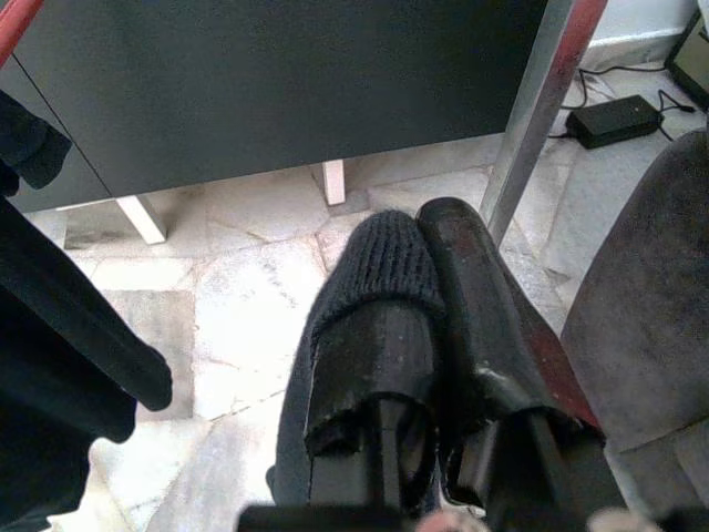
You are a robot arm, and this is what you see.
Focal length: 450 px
Operator: Quick sanity check: the point at 111,169 more than 100 centimetres out from the camera?
Robot: Nope.
Operator: Compared with the point at 558,178, is the point at 625,338 farther from the camera?
Robot: Nope.
Operator: i need the depth for the point at 288,287
Robot: The camera is 87.3 centimetres from the point at 288,287.
Operator: What's the length of the vector from the point at 111,169 to the point at 625,338?
Robot: 73.6 centimetres or so.
Operator: I'm trying to tell which is farther from the camera, the point at 147,316 or the point at 112,102.
Robot: It would be the point at 147,316.
Operator: Estimate the camera's range to the point at 63,63.
Robot: 53.3 centimetres or so.
Operator: Determine the distance from the point at 112,102 to the point at 147,316.
Robot: Roughly 41.8 centimetres in a straight line.
